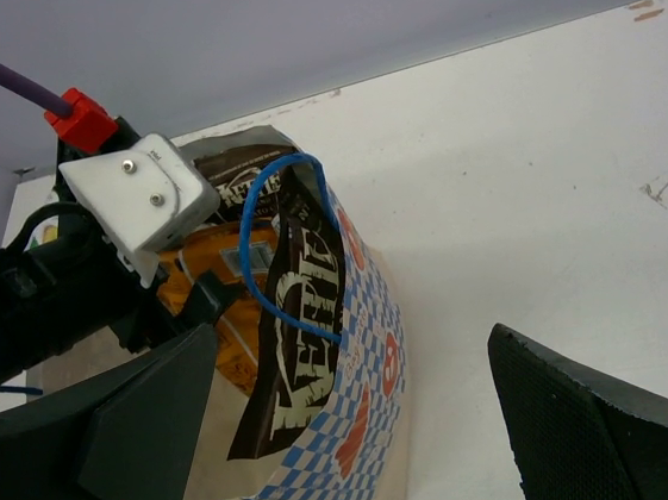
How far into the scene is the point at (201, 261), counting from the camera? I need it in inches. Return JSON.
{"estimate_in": 14.6}

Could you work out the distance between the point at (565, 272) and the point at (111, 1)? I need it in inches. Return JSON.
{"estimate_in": 25.2}

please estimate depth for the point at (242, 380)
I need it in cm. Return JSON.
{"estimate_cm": 46.6}

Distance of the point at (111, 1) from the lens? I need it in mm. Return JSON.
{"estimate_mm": 616}

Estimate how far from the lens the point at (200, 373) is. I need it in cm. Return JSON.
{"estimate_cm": 13.4}

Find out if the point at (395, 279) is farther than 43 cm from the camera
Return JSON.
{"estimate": true}

